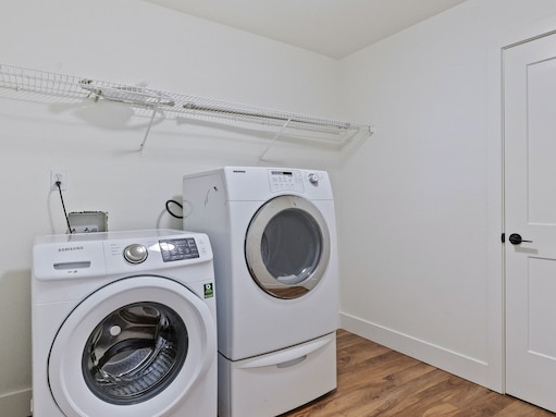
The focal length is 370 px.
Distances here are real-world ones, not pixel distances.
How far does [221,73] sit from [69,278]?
167cm

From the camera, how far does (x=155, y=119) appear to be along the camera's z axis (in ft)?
7.52

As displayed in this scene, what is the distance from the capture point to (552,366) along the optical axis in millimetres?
1753

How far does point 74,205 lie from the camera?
6.73 feet

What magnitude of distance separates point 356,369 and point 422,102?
5.81ft

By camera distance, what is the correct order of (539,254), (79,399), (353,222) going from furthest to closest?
(353,222) → (539,254) → (79,399)

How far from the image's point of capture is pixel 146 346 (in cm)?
161

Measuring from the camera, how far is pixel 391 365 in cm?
234

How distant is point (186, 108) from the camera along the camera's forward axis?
7.67 ft

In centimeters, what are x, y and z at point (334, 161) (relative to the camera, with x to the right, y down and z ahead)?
(48, -39, 307)

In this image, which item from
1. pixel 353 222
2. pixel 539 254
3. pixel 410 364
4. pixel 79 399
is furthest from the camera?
pixel 353 222

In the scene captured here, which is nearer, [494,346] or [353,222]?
[494,346]

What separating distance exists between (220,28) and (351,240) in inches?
71.8

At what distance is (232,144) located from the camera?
2577 millimetres

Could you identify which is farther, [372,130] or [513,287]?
[372,130]

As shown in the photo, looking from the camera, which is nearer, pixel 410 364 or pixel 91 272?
pixel 91 272

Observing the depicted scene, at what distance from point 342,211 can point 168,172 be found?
143 cm

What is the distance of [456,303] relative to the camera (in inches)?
86.0

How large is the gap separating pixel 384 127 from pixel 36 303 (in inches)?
89.8

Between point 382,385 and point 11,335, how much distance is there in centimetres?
195

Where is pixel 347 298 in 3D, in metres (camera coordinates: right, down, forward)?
(0.58, 0.75, 3.02)

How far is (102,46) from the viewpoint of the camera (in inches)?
83.1

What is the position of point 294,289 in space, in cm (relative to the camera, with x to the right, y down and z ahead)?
(8, 40, 186)
